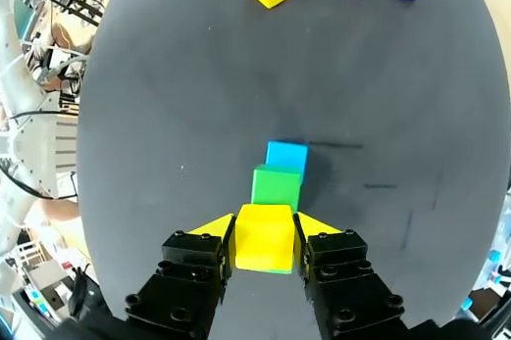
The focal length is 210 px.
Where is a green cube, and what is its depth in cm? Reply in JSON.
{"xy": [276, 182], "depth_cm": 12.7}
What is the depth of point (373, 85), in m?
0.175
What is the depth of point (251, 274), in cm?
18.8
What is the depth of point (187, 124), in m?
0.195
